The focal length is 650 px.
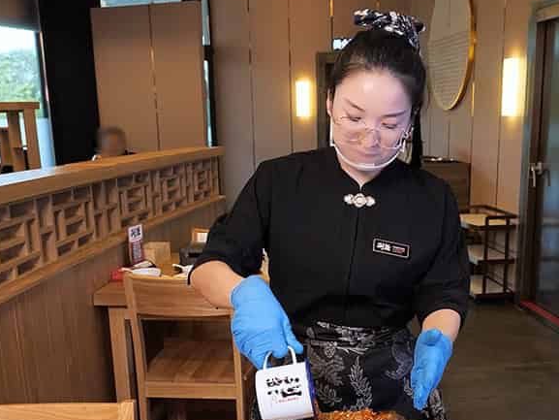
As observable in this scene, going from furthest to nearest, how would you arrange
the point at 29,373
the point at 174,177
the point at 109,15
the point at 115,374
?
1. the point at 109,15
2. the point at 174,177
3. the point at 115,374
4. the point at 29,373

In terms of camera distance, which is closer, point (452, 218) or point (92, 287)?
point (452, 218)

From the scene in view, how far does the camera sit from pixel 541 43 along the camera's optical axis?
5.33 meters

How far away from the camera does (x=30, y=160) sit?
4714mm

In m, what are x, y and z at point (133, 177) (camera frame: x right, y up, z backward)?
(-0.85, 0.17, -4.01)

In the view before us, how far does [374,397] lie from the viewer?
171cm

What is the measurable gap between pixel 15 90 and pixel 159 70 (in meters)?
1.64

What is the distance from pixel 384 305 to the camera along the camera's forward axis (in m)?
1.71

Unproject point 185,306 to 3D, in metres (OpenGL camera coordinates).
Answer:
(-0.37, -0.39, -2.66)

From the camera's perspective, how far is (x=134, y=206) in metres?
4.07

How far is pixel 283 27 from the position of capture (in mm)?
9453

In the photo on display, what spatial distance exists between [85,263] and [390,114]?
1.99m

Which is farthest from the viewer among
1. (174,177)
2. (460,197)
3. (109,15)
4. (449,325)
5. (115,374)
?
(109,15)

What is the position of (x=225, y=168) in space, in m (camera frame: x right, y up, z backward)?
(-0.75, 0.57, -9.71)

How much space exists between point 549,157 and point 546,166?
0.09 metres

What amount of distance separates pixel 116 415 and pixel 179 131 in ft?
23.5

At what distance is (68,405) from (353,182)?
2.99 ft

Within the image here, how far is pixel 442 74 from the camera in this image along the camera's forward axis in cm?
789

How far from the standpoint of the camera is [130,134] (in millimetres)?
8601

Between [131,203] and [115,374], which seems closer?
[115,374]

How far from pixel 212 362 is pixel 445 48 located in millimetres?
5807

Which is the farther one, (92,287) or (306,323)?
(92,287)

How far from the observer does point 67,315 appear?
2893mm
